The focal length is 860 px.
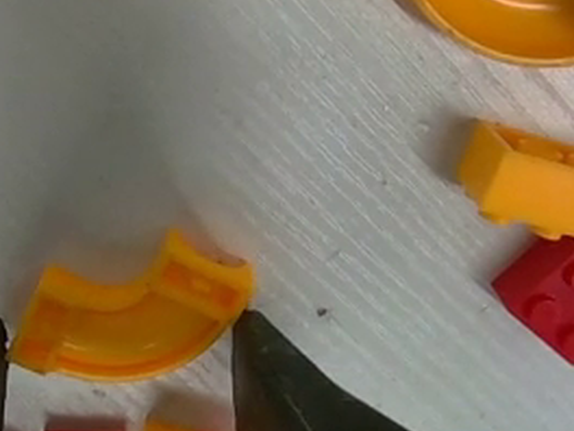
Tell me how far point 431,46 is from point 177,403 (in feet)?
0.250

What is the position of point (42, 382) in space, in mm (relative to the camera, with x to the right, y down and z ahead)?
(-45, 31, 154)

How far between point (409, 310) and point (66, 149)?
0.211 ft

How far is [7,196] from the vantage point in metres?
0.139

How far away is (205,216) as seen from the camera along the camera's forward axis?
0.143 meters

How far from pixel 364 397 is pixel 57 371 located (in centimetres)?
5.5

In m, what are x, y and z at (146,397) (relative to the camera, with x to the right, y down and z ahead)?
(-0.026, 0.033, 0.156)

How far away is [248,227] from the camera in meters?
0.144

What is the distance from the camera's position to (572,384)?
0.160 m

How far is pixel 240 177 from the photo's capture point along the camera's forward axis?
5.53 inches

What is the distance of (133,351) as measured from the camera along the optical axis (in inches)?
5.67

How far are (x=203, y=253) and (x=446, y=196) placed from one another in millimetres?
41

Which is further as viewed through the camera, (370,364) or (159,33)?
(370,364)

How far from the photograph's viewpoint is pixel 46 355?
0.460 ft

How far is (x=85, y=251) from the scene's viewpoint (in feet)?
0.472

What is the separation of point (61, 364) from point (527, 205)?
0.255ft

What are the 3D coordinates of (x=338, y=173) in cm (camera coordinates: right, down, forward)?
(0.8, -0.7, 14.1)

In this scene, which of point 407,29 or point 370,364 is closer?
point 407,29

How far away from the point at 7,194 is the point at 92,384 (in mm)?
39

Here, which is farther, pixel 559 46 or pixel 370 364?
pixel 370 364

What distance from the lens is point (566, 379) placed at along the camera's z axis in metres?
0.159
